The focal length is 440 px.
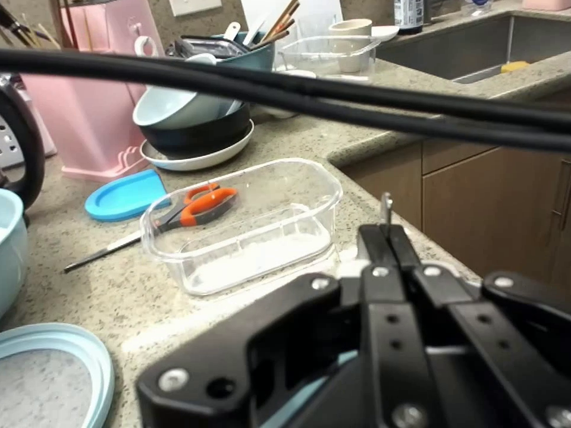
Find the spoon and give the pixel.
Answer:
(386, 206)

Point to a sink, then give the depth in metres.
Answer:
(457, 46), 1.211 metres

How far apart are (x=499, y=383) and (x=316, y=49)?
932 mm

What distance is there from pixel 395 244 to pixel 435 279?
2.8cm

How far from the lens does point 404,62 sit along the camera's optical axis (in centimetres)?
115.9

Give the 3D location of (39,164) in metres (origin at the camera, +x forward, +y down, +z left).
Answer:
(0.539, -0.060, 0.295)

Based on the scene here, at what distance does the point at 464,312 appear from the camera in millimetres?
99

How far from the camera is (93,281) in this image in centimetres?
46.5

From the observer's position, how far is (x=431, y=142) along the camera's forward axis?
0.71 metres

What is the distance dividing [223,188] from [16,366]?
0.27m

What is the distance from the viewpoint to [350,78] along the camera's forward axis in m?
0.89

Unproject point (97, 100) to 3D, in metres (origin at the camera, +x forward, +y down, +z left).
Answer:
(0.635, -0.161, 0.267)

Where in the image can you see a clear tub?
(247, 239)

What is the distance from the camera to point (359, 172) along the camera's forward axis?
682 millimetres

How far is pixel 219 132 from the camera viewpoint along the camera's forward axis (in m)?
0.62

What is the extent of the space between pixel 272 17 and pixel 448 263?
0.80m

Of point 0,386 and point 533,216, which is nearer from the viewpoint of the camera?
point 0,386

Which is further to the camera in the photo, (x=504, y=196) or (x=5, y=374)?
(x=504, y=196)

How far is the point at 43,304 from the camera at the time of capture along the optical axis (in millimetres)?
448

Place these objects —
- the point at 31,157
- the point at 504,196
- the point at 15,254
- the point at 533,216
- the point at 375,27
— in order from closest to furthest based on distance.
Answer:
the point at 15,254 < the point at 31,157 < the point at 504,196 < the point at 533,216 < the point at 375,27
